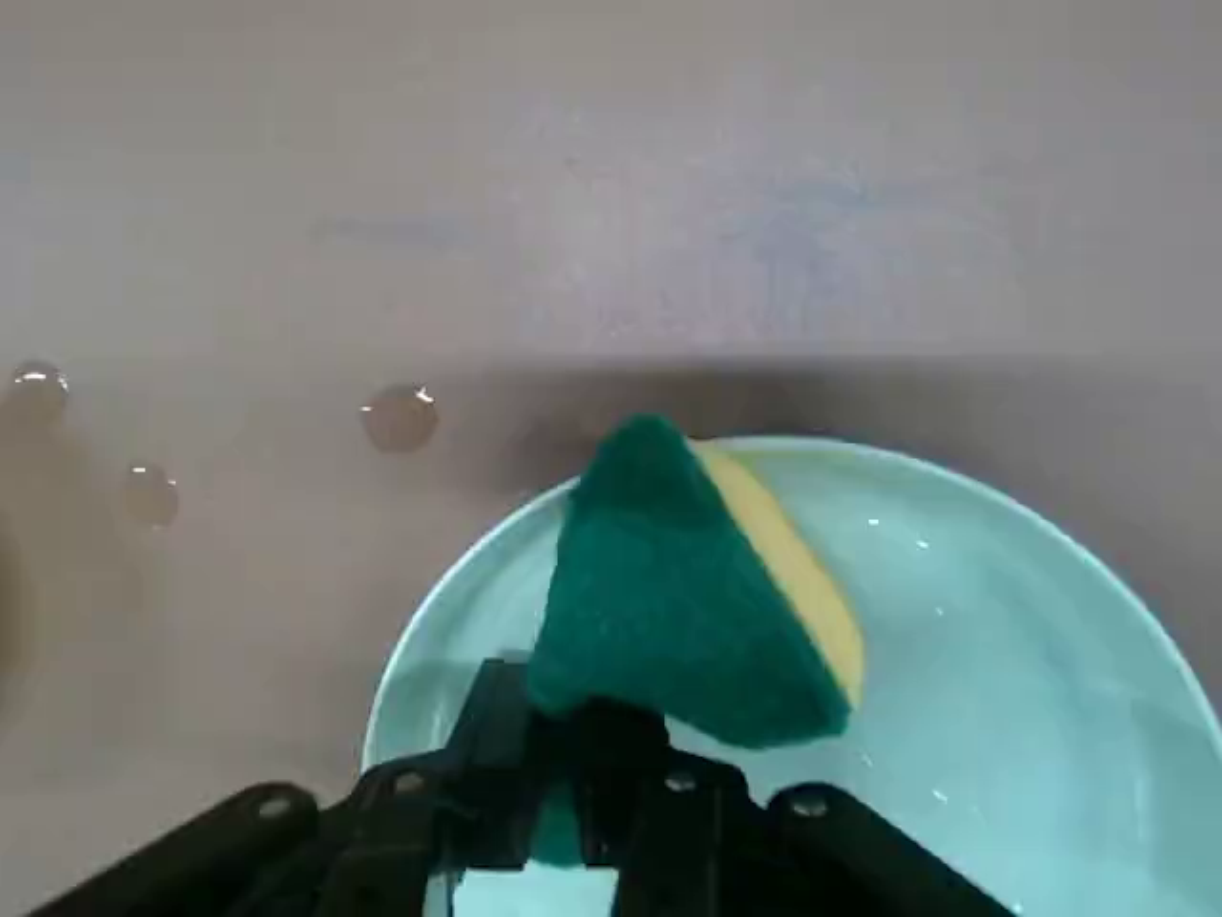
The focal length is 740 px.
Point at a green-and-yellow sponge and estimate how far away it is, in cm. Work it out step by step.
Location: (678, 593)
Endpoints: (687, 725), (736, 459)
Size in pixels = sqrt((736 - 687)**2 + (725 - 459)**2) = 270 px
Actual size ~ 5.1 cm
Distance from the camera = focal length * actual size / size in pixels = 740 * 5.1 / 270 = 14.0 cm
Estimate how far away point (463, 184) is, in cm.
16.4
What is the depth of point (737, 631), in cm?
13.2
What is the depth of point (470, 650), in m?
0.17
